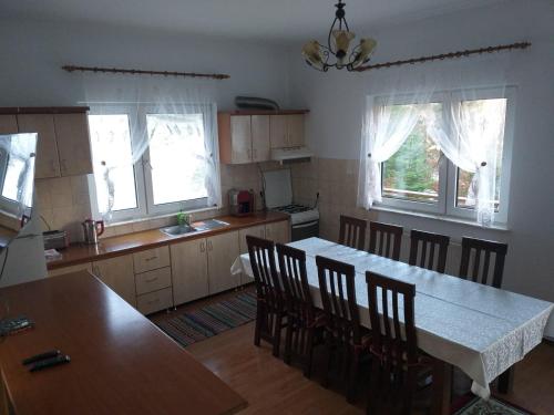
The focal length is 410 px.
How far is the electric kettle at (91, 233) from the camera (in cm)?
384.4
